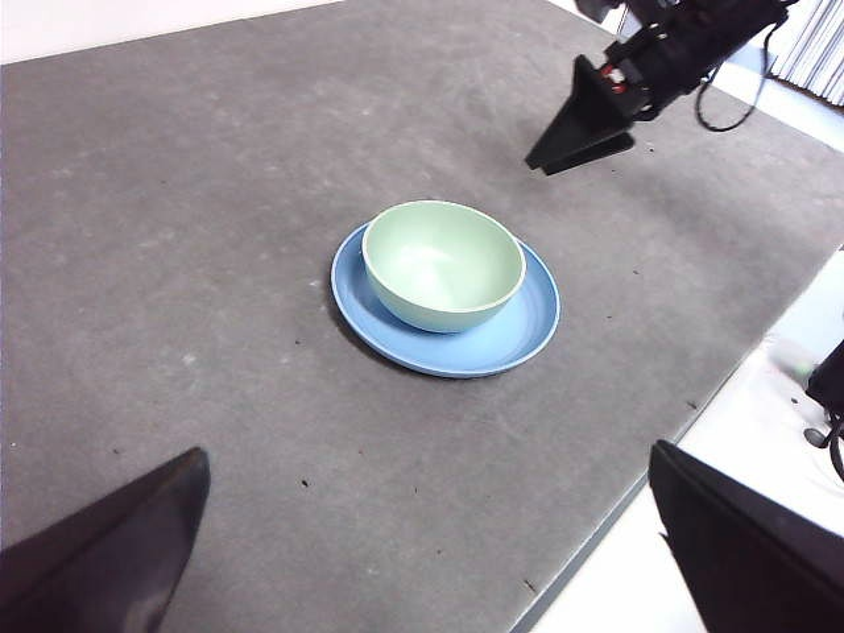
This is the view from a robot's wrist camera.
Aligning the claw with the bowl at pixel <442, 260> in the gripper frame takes 1 cm to the right and 8 cm down.
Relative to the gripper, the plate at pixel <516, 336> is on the right.
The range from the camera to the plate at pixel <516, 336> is 51 cm.
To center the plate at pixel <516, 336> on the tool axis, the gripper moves 7 cm to the right and 12 cm down.
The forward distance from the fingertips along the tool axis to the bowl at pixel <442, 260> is 44 cm.
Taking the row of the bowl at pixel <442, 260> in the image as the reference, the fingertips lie below it.
